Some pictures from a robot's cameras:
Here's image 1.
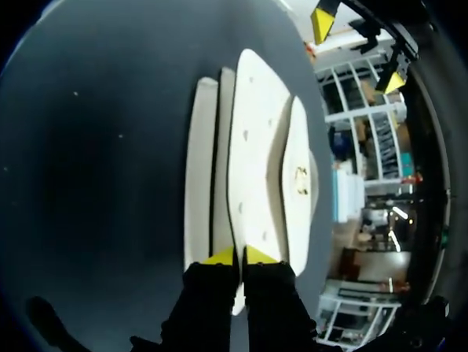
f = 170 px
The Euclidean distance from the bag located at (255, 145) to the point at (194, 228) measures 79 mm.
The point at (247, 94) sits 107 mm from the camera.
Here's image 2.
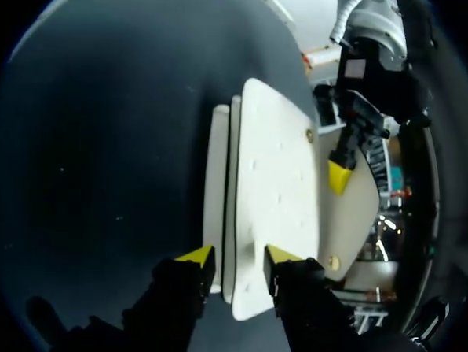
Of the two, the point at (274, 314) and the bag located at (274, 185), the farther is the point at (274, 314).
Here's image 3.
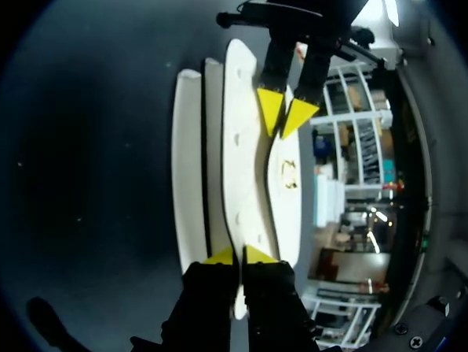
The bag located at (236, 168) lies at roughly 101 mm from the camera.
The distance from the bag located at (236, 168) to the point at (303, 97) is 75 mm.
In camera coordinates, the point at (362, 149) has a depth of 1988 mm.
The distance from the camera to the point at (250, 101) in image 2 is 122 mm.
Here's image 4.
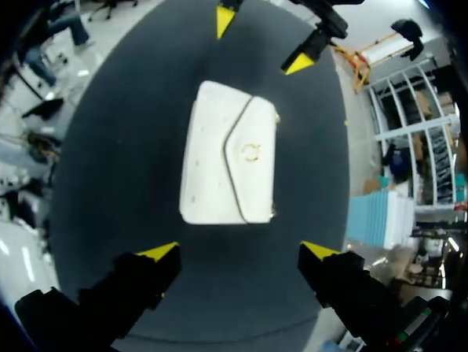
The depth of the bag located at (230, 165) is 218 mm.
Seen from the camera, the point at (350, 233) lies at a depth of 1372 mm.
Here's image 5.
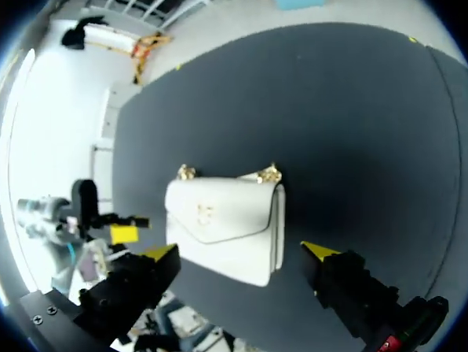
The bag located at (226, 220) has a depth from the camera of 208 mm.
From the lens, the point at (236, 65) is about 277 mm away.
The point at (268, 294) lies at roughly 231 mm from the camera.
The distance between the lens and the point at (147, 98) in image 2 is 116 mm.
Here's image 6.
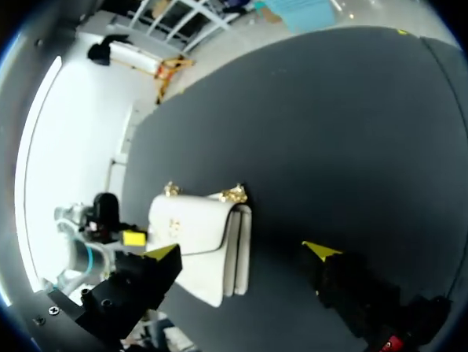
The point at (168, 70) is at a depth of 2531 mm.
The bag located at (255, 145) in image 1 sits 111 mm from the camera.
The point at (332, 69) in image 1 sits 2375 mm from the camera.
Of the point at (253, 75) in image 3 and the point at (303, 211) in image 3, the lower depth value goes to the point at (253, 75) in image 3.
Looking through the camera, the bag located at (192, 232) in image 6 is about 200 mm away.
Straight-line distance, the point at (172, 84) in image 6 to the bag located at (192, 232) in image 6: 3325 mm.
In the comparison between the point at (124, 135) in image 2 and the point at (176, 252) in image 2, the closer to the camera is the point at (124, 135) in image 2.
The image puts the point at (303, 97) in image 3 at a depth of 107 mm.
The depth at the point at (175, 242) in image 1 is 119 mm.
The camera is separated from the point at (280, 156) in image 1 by 133 mm.
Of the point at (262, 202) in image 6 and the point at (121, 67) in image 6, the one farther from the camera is the point at (121, 67) in image 6.
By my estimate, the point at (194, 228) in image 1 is 126 mm from the camera.
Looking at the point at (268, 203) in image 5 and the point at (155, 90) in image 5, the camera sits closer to the point at (268, 203) in image 5.
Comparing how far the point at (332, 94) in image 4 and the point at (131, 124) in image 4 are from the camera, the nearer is the point at (131, 124) in image 4.
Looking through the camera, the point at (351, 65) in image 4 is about 1983 mm away.
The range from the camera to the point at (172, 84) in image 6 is 2717 mm.
